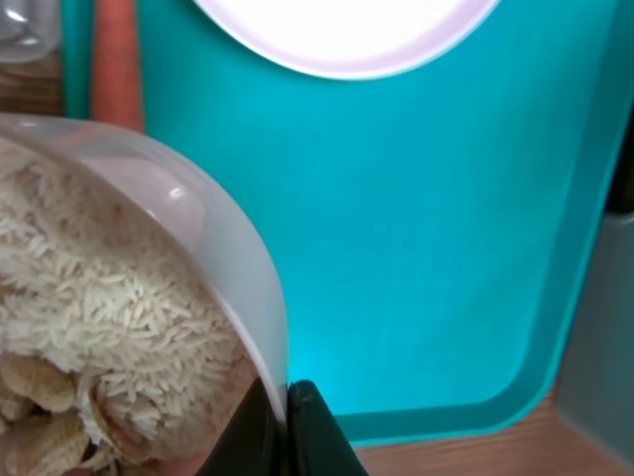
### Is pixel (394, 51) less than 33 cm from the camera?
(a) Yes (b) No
(a)

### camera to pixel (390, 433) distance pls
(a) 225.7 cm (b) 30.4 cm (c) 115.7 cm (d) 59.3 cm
(b)

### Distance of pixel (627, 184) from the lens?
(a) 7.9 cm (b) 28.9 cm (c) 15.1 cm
(b)

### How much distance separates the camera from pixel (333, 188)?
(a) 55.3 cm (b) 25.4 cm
(b)

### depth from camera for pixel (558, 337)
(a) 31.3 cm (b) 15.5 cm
(a)

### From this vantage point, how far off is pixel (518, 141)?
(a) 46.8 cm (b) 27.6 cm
(b)

